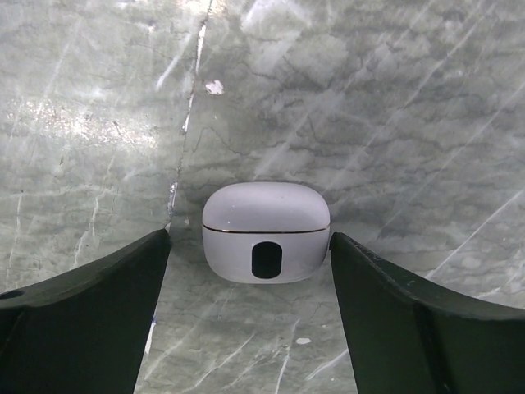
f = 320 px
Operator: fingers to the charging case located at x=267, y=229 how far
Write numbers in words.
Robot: three centimetres
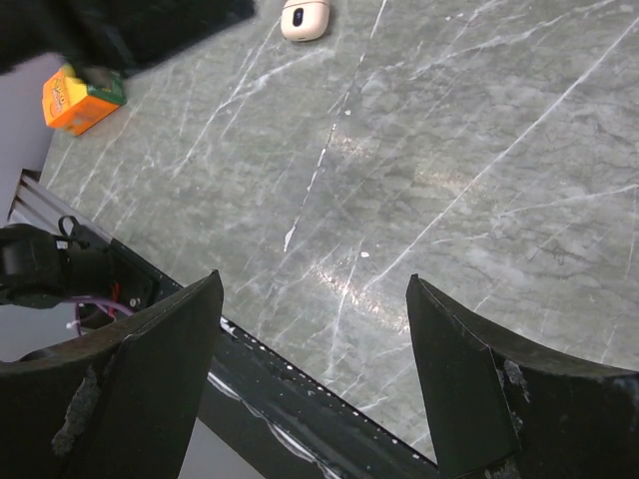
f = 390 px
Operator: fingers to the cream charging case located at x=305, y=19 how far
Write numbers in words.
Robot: thirty-four centimetres
